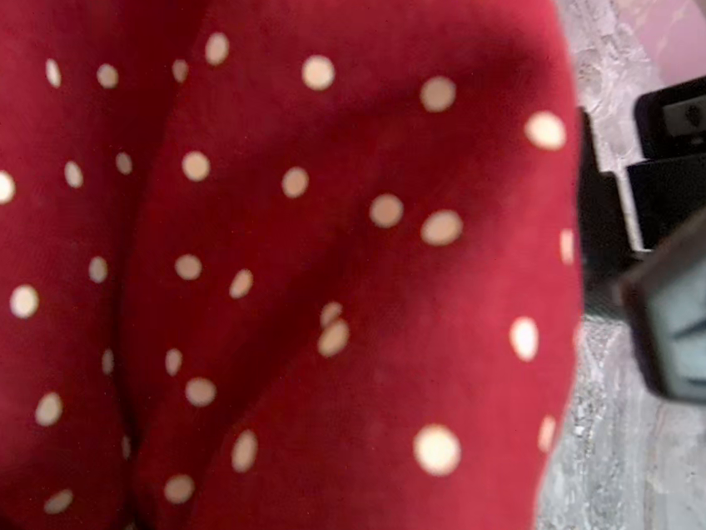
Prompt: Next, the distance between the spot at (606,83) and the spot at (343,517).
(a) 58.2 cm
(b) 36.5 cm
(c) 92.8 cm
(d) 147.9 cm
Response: (b)

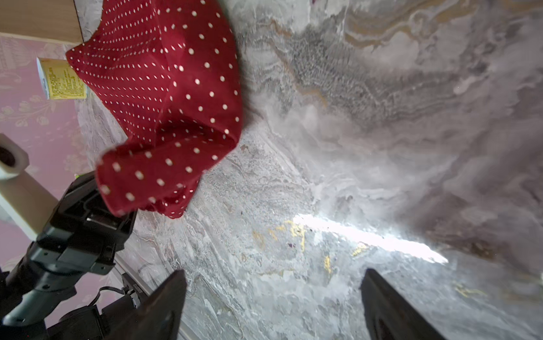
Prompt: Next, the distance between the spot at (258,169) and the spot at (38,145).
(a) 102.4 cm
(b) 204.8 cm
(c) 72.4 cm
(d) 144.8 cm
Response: (c)

